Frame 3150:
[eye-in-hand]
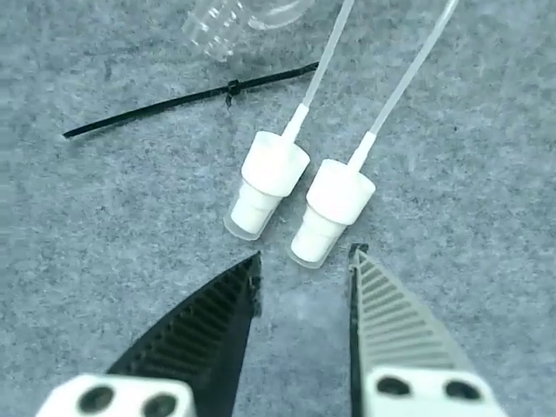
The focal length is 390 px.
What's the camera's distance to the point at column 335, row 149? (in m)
0.157 metres.
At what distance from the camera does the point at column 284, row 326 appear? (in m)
0.186 metres.
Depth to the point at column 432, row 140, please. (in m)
0.152 metres.
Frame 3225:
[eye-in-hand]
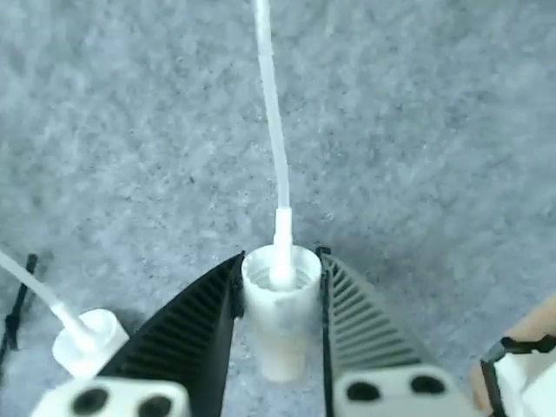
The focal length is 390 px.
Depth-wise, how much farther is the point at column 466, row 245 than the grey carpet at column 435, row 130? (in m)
0.025 metres.
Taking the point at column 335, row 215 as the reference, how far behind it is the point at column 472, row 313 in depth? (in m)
0.031 metres.
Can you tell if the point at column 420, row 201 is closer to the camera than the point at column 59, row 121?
No.
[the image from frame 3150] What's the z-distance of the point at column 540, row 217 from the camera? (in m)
0.156 metres.
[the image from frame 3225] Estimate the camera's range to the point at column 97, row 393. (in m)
0.074 metres.
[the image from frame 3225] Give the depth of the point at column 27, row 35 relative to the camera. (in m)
0.104 metres.
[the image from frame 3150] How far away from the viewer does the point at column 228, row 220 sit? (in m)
0.173 metres.
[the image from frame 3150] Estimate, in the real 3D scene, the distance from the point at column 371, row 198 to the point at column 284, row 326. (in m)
0.074 metres.
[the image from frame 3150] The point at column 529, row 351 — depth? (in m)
0.175 metres.
